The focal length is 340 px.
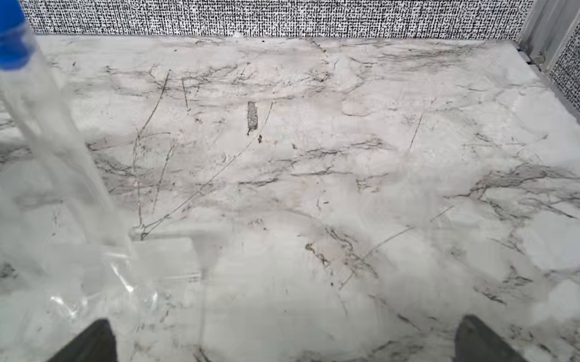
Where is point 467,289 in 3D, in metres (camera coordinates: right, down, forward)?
(0.103, 0.058, 0.204)

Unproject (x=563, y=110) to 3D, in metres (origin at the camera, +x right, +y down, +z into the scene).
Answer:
(0.247, -0.061, 0.307)

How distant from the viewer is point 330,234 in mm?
227

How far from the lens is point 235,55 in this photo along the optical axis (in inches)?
14.68

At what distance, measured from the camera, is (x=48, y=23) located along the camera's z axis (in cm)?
44.7

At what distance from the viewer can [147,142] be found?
0.279 metres

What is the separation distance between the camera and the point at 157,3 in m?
0.424

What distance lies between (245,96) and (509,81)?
0.267 meters

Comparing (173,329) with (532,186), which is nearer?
(173,329)

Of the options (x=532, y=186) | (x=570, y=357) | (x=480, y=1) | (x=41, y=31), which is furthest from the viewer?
(x=41, y=31)

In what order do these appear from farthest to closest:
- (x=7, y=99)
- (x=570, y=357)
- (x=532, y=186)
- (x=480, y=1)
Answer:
(x=480, y=1)
(x=532, y=186)
(x=570, y=357)
(x=7, y=99)

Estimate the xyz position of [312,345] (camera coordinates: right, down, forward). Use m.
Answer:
(0.011, 0.079, 0.185)

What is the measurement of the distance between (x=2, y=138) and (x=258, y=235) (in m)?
0.245

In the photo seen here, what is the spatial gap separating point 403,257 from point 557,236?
0.340 ft

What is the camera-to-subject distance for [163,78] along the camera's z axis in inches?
13.47

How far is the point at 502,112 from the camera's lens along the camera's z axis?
308mm

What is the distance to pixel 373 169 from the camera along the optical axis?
264mm

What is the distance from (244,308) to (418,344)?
9.4 cm

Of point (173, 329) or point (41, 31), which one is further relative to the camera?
point (41, 31)

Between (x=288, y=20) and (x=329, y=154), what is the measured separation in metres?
0.241

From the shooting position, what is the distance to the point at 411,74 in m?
0.349

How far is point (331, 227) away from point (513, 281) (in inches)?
4.29

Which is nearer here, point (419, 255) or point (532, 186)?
point (419, 255)
